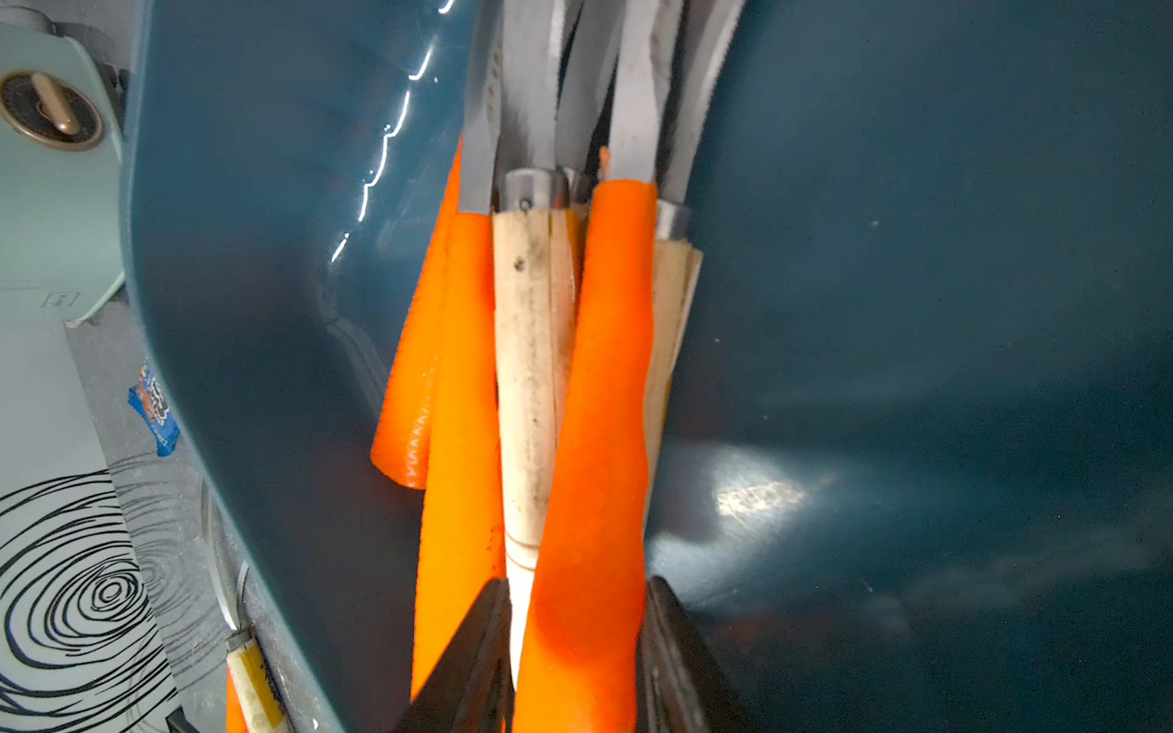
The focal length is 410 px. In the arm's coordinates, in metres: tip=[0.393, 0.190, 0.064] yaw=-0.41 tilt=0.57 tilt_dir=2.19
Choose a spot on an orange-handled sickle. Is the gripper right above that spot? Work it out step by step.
Orange-handled sickle: pixel (576, 685)
Where the gripper would land: (578, 600)
Error right in the picture ~ 0.007 m
Error up in the picture ~ -0.006 m
Picture right, in the arm's axes = (cos(yaw), sin(yaw)) = (cos(-0.41), sin(-0.41)) = (0.917, -0.399)
Picture up, in the arm's axes = (-sin(yaw), cos(yaw)) = (0.399, 0.917)
Move = error right * picture right + error up * picture up = 0.007 * (0.917, -0.399) + (-0.006) * (0.399, 0.917) = (0.004, -0.008) m
Target = tip + move = (0.393, 0.190) + (0.004, -0.008) = (0.397, 0.182) m
Length of the move = sqrt(0.004**2 + (-0.008)**2) = 0.009 m
Lined up (within 0.02 m)? 0.009 < 0.02, so yes
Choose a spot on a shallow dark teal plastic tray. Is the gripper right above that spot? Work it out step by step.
Shallow dark teal plastic tray: pixel (910, 540)
Where the gripper would land: (578, 600)
Error right in the picture ~ 0.068 m
Error up in the picture ~ 0.010 m
Picture right, in the arm's axes = (cos(yaw), sin(yaw)) = (cos(-0.41), sin(-0.41)) = (0.917, -0.399)
Picture up, in the arm's axes = (-sin(yaw), cos(yaw)) = (0.399, 0.917)
Move = error right * picture right + error up * picture up = 0.068 * (0.917, -0.399) + 0.010 * (0.399, 0.917) = (0.066, -0.018) m
Target = tip + move = (0.393, 0.190) + (0.066, -0.018) = (0.459, 0.172) m
Length of the move = sqrt(0.066**2 + (-0.018)**2) = 0.068 m
Lined up (within 0.02 m)? 0.068 >= 0.02, so no
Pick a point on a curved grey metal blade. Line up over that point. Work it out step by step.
Curved grey metal blade: pixel (645, 85)
Where the gripper would land: (578, 600)
Error right in the picture ~ 0.006 m
Error up in the picture ~ 0.107 m
Picture right, in the arm's axes = (cos(yaw), sin(yaw)) = (cos(-0.41), sin(-0.41)) = (0.917, -0.399)
Picture up, in the arm's axes = (-sin(yaw), cos(yaw)) = (0.399, 0.917)
Move = error right * picture right + error up * picture up = 0.006 * (0.917, -0.399) + 0.107 * (0.399, 0.917) = (0.048, 0.096) m
Target = tip + move = (0.393, 0.190) + (0.048, 0.096) = (0.441, 0.286) m
Length of the move = sqrt(0.048**2 + 0.096**2) = 0.107 m
Lined up already (within 0.02 m)? 0.107 >= 0.02, so no
